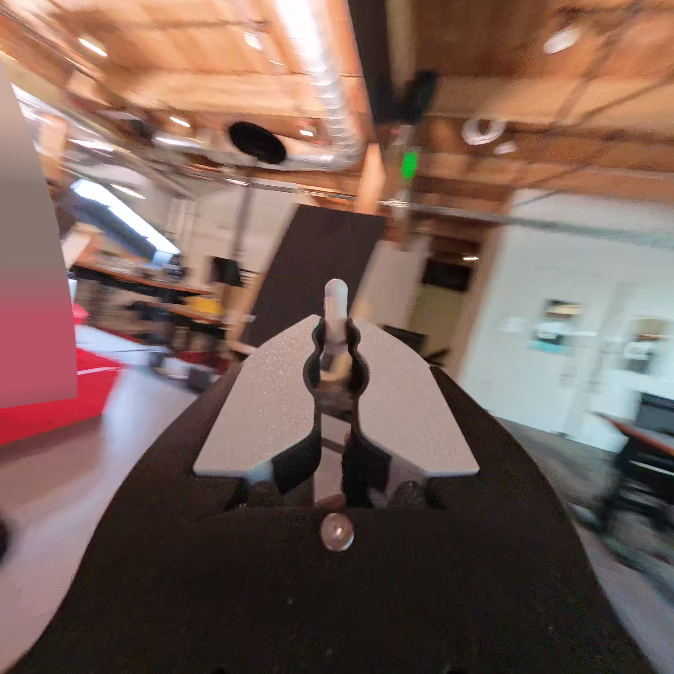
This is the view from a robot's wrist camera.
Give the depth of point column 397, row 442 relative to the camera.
0.2 ft
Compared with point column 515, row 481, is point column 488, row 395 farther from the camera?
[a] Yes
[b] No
a
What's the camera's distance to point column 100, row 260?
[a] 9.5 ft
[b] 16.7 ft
a
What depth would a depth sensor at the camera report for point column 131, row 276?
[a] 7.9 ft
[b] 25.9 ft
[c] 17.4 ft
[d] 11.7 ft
a
